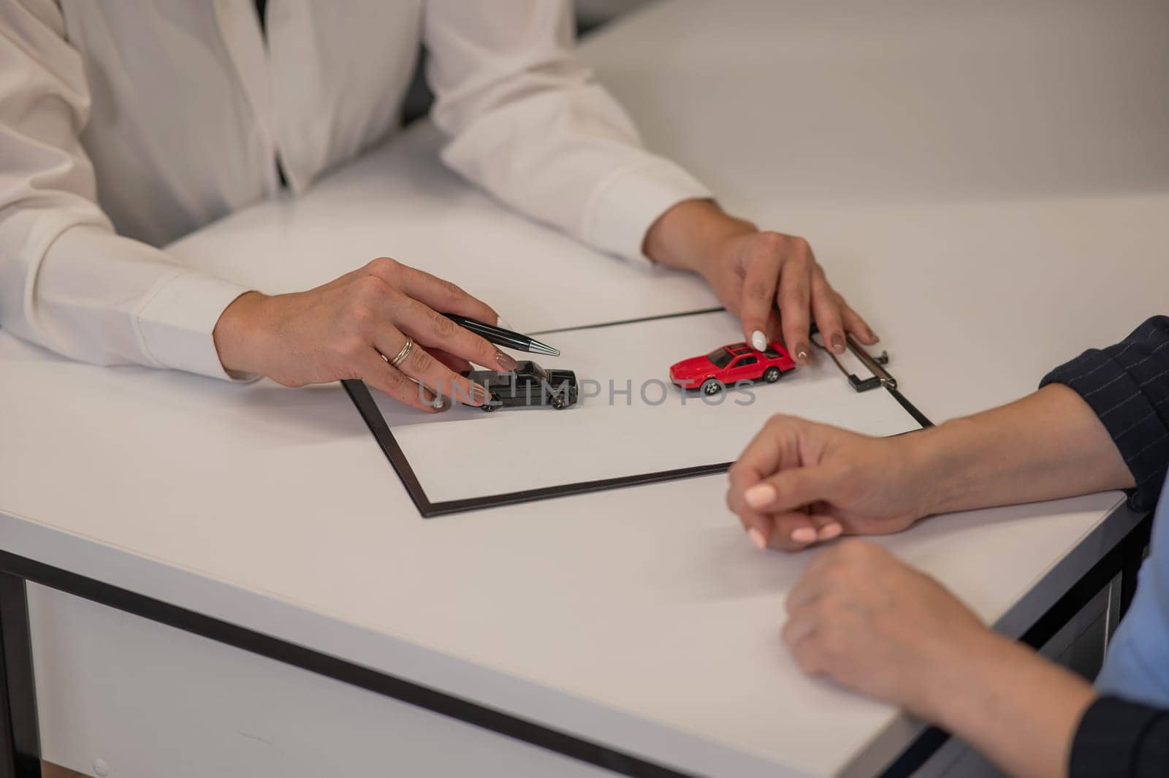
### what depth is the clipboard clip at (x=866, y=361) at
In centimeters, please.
110.1 cm.

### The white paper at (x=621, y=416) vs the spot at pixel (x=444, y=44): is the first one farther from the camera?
No.

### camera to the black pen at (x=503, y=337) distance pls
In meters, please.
1.066 m.

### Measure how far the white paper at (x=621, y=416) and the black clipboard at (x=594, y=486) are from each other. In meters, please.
0.076 m.

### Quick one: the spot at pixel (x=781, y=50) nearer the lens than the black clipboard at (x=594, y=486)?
No.

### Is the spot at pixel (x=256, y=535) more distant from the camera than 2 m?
No.

